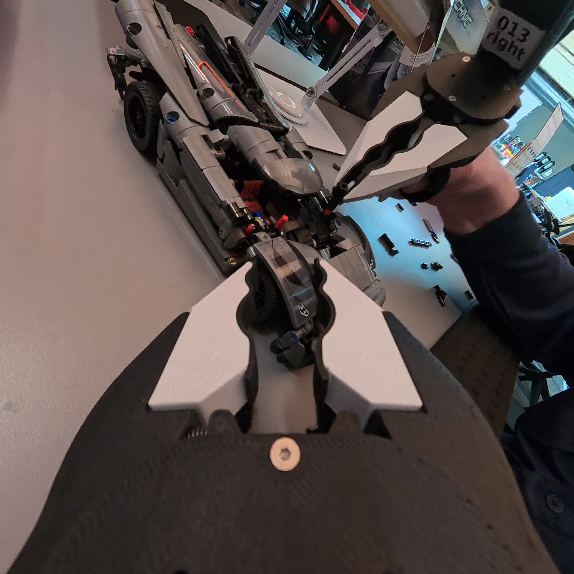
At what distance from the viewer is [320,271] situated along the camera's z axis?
12.0 centimetres

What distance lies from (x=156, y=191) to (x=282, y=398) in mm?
176

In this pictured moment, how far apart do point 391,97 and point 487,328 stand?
12.95 inches

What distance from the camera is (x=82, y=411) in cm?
10.7

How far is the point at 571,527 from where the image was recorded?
20.2 centimetres

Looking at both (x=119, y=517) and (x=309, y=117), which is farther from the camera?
(x=309, y=117)

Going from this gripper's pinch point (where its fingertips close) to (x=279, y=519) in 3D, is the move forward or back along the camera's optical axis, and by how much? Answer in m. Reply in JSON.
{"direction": "back", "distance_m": 0.111}

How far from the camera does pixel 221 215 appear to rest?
152 millimetres

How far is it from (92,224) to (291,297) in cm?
12.9

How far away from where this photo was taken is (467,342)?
0.294m

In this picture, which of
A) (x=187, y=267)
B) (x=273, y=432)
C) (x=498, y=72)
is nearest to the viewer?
(x=273, y=432)

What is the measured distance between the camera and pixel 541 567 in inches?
1.54

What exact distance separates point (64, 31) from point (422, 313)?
45.8 cm

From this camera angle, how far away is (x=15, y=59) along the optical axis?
0.562 ft

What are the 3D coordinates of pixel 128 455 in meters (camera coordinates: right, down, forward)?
(-0.034, 0.037, 0.052)

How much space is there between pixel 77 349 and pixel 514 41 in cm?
33.7

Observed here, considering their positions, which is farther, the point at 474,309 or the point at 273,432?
the point at 474,309

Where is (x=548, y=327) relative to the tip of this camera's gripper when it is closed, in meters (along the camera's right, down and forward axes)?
(0.352, 0.070, 0.173)

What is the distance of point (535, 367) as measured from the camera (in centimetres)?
182.6

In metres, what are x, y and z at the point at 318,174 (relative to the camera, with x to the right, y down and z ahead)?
(0.023, -0.083, 0.179)

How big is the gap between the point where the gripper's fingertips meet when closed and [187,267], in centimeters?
7.0

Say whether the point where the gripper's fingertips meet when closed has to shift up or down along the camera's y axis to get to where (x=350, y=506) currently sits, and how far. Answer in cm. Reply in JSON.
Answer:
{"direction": "down", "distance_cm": 5.4}

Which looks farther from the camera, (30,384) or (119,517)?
(30,384)

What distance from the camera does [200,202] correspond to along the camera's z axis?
0.167m

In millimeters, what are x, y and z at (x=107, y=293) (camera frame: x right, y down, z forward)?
(-99, 4, 133)

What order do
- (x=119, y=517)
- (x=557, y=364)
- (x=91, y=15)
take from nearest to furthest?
(x=119, y=517) < (x=91, y=15) < (x=557, y=364)

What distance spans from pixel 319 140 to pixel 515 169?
2.284 m
